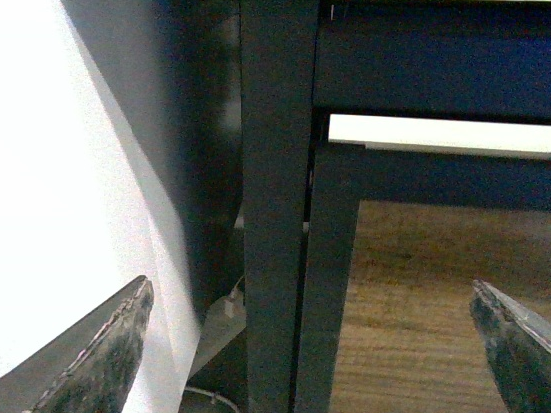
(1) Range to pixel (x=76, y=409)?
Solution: 6.9 cm.
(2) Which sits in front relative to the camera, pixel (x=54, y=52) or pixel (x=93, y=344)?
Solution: Pixel (x=93, y=344).
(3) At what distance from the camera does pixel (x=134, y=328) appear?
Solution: 8.9 cm.
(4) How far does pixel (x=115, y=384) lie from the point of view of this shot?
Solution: 8.2 cm.
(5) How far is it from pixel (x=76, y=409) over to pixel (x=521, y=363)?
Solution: 8.7 cm.
